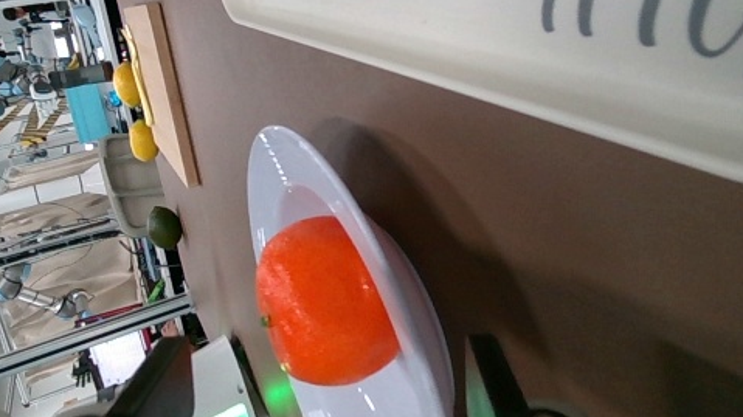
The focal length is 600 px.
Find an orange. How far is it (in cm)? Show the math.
Position in the image: (324, 301)
Edges: (285, 228), (354, 382)
Apparent span = sqrt((354 - 285)^2 + (382 - 228)^2) = 169 px
Real span ≈ 7.2 cm
Depth = focal length * real span / apparent span = 600 * 7.2 / 169 = 25.6 cm
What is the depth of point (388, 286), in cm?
19.8
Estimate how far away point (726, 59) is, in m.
0.11
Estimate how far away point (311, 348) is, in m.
0.24
